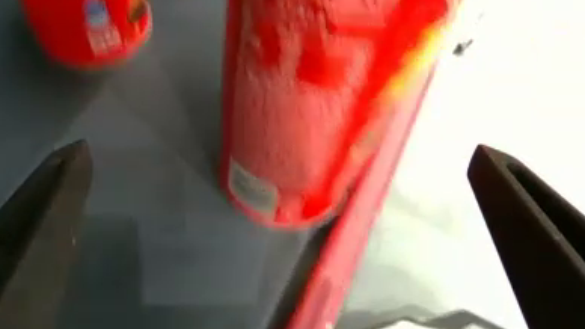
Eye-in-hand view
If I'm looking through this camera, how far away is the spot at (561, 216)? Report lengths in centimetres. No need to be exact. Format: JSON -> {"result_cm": 11}
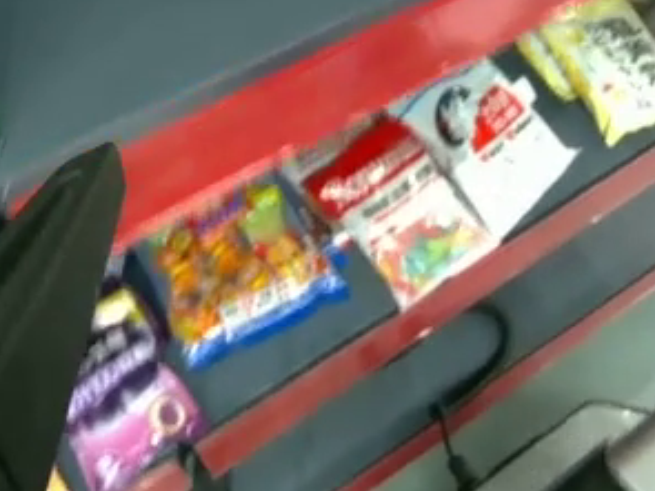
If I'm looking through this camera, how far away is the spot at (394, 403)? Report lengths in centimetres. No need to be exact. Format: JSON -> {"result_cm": 116}
